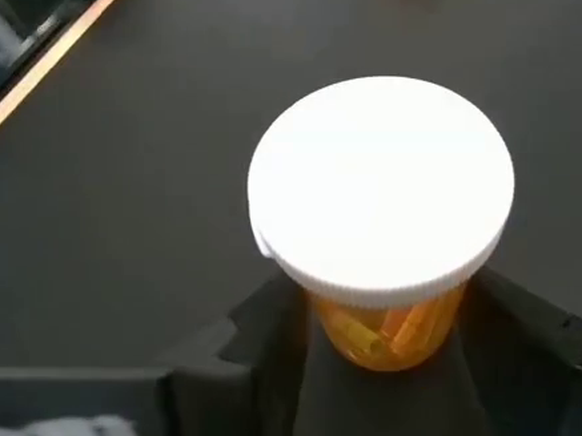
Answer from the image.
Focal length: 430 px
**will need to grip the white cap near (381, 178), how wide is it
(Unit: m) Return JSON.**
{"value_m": 0.045}

